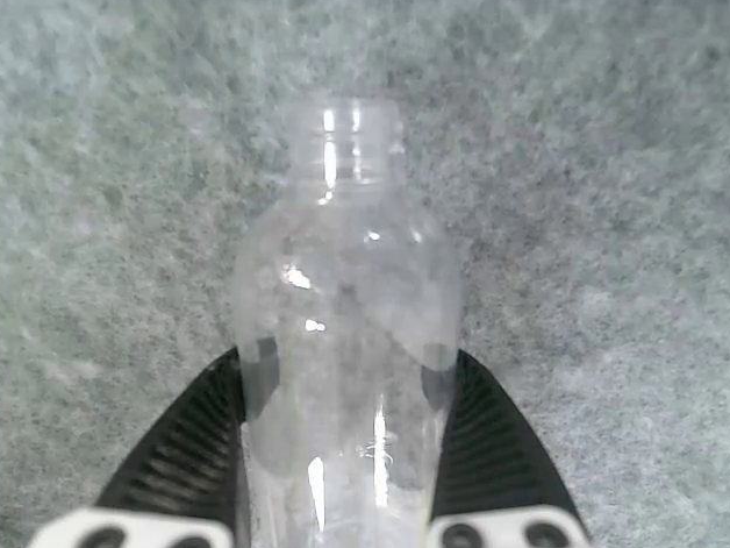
- depth to the point at <599, 244>: 5.1 in
- 3D distance between the point at <477, 193> and the point at <599, 244>: 1.3 in
- the point at <612, 151> depth from viewpoint: 4.7 in
- the point at <300, 193> distance from lens: 4.6 in
